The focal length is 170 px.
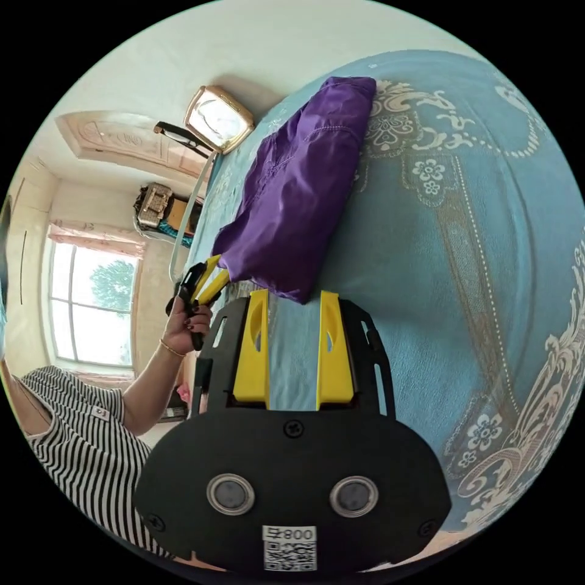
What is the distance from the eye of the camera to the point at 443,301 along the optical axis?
117 mm

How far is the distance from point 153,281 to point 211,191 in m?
2.699

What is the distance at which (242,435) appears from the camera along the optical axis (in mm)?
41

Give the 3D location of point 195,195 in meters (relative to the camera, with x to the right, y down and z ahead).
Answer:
(-0.618, -0.630, 0.842)

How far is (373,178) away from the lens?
180 millimetres

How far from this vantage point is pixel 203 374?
6.5cm

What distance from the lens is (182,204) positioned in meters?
1.996

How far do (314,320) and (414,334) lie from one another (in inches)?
4.96

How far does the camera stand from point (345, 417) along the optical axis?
0.155 feet

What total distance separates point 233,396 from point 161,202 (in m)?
2.712

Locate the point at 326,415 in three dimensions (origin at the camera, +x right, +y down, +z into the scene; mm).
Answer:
(10, 39, 48)

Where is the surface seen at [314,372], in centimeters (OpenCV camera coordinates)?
(2.6, 9.8, 21.1)

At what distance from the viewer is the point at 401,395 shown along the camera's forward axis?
12.8cm

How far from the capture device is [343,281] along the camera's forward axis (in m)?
0.193

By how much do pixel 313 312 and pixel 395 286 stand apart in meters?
0.111

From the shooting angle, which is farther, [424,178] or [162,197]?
[162,197]

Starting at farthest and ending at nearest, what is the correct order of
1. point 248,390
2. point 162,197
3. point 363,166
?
point 162,197 → point 363,166 → point 248,390

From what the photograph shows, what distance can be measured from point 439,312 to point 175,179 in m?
2.595

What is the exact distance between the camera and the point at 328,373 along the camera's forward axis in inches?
2.71

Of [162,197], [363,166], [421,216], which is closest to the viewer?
[421,216]

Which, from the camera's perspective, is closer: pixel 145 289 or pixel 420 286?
pixel 420 286

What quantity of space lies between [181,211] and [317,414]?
2.909 m
